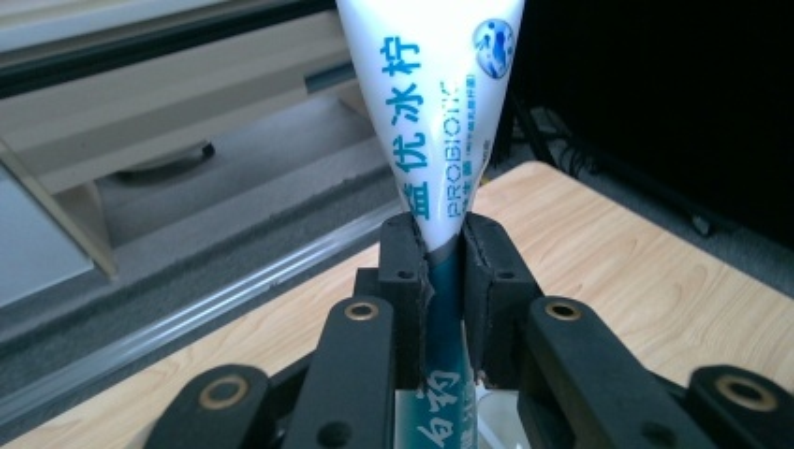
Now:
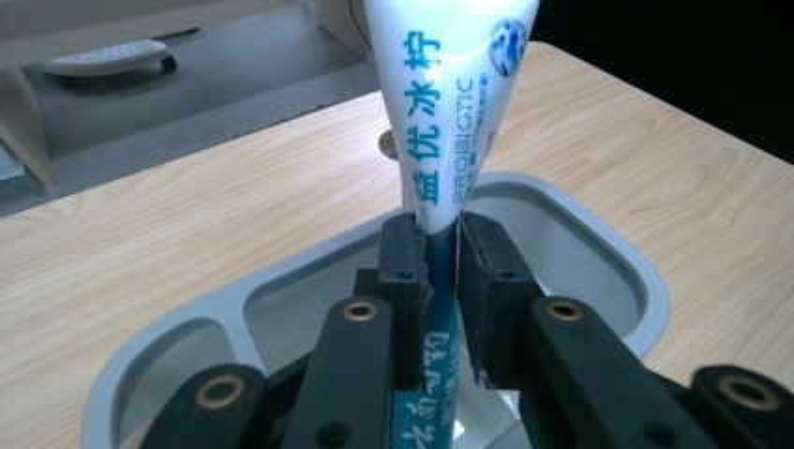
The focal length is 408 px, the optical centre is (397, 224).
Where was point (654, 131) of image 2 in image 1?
[636, 252]
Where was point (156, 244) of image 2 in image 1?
hidden
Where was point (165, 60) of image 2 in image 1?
[206, 148]
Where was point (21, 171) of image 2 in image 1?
[91, 266]
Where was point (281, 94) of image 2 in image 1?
[310, 170]
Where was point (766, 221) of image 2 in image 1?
[730, 339]
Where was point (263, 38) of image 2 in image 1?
[289, 117]
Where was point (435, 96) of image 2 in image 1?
moved
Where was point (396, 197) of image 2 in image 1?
hidden
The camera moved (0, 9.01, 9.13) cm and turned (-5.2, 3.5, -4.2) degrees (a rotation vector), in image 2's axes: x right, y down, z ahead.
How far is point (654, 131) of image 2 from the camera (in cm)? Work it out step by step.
Match in image 1: (636, 252)
Lens distortion: small
Corrected for the turn = (636, 252) rotated by (5.2, -3.5, 4.2) degrees = (602, 231)
Shift in y = 231 - 131 = 100 px
Pixels from centre = 231 - 224 = 7 px
Depth = (focal length × move down - pixels from centre × move ahead) / shift = (408 × 9.01 - 7 × 9.13) / 100 = (3676.08 - 63.91) / 100 = 3612.17 / 100 = 36.1 cm
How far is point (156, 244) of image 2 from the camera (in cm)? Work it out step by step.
Match in image 1: hidden, so can't triangulate
Estimated depth ≈ 26.7 cm
